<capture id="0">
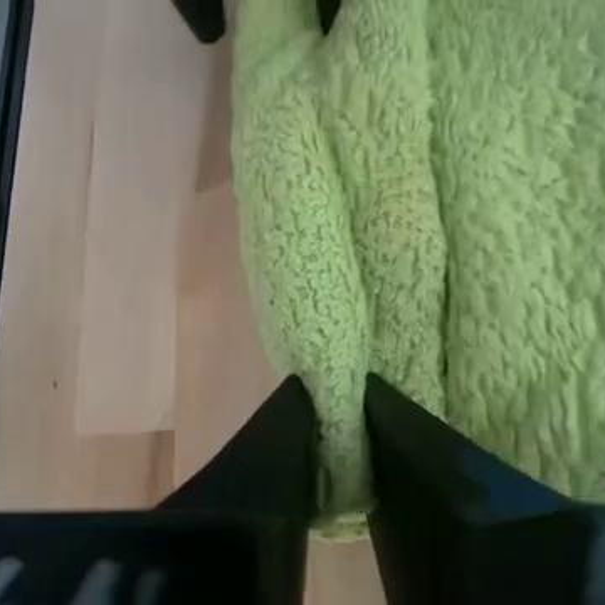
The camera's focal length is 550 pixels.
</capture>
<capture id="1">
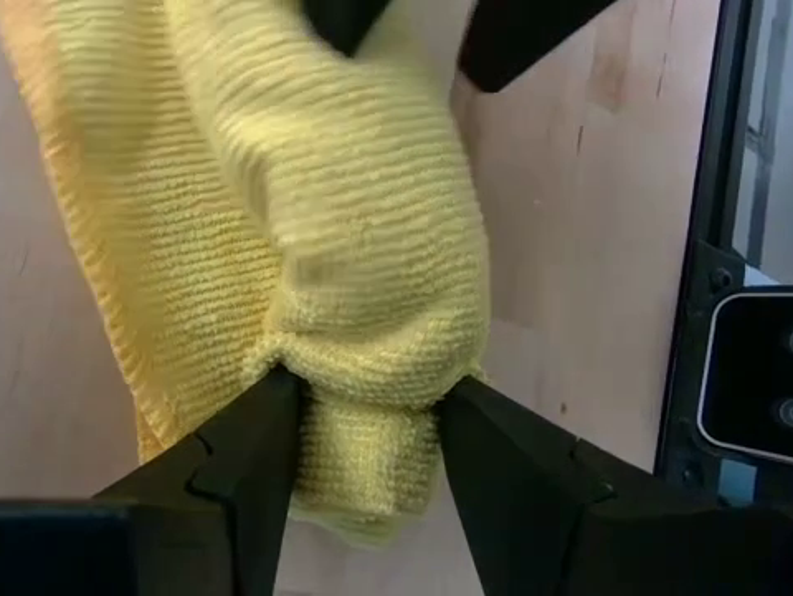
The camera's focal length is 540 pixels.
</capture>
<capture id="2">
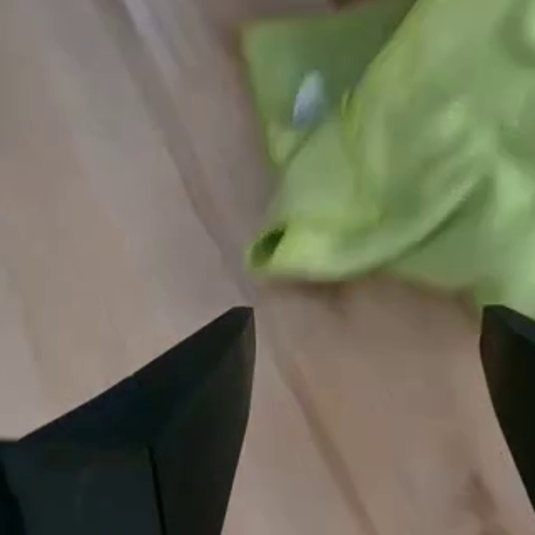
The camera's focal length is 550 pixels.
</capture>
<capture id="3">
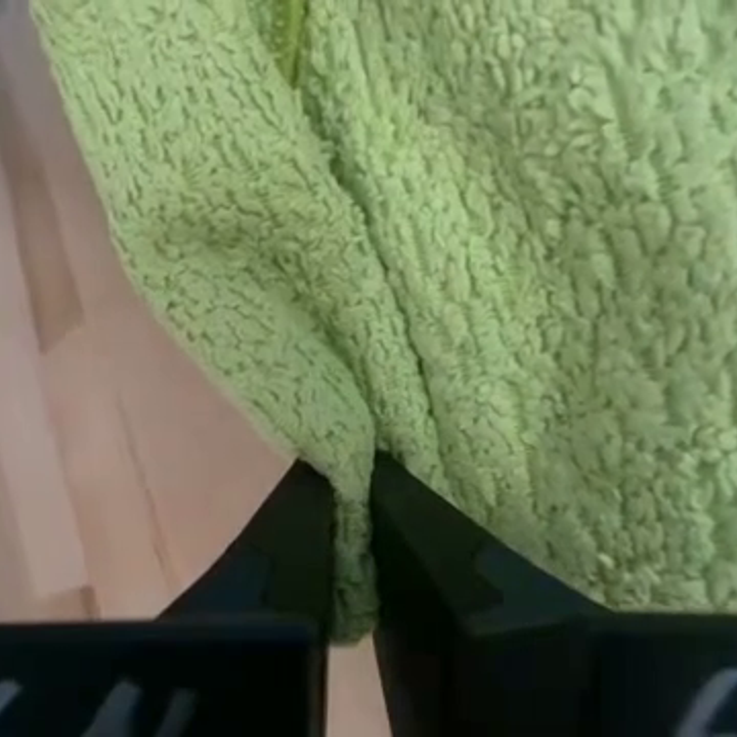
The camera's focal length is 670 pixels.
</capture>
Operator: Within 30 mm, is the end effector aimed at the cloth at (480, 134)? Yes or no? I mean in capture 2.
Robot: no
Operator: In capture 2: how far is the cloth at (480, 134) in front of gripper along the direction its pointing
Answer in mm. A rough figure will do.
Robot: Roughly 115 mm ahead of the tips.
